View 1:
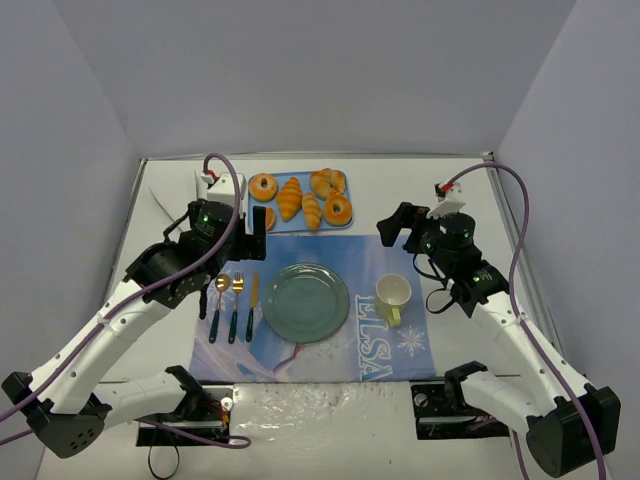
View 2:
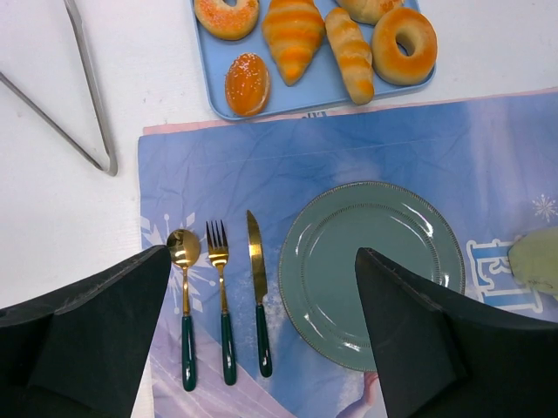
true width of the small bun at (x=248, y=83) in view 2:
2.1 inches
